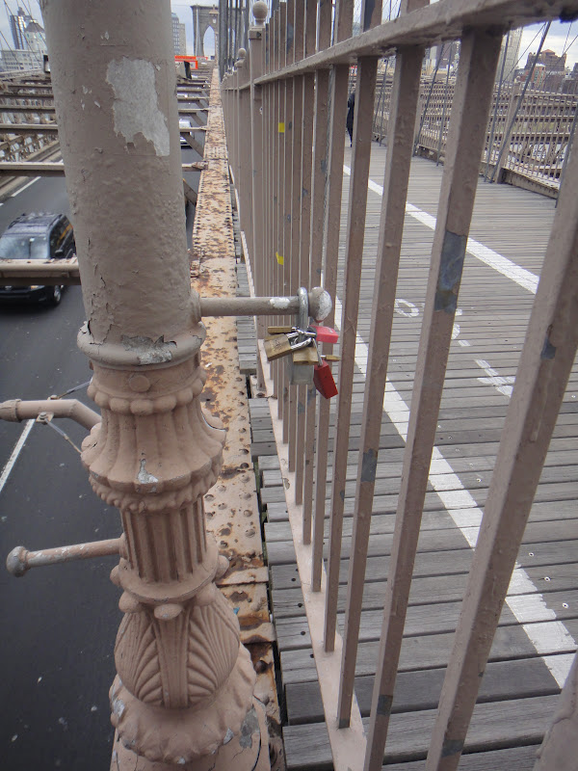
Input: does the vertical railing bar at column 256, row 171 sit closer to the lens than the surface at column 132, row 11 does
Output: no
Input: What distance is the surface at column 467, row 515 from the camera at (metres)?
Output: It's about 1.859 metres away.
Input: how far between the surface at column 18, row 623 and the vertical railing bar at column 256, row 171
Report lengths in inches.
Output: Estimated: 92.1 inches.
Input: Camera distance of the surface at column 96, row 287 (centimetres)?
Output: Depth: 84.4 centimetres.
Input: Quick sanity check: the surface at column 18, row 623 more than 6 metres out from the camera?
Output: no
